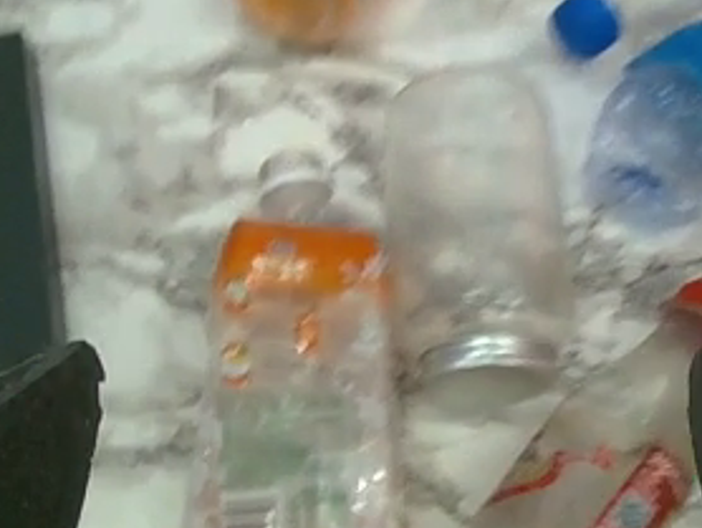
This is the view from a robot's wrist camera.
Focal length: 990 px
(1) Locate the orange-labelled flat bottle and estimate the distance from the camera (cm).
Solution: (284, 463), 36 cm
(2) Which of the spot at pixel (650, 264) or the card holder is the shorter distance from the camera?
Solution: not in view
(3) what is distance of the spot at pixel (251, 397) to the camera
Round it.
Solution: approximately 37 cm
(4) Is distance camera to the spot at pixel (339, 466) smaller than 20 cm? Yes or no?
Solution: no
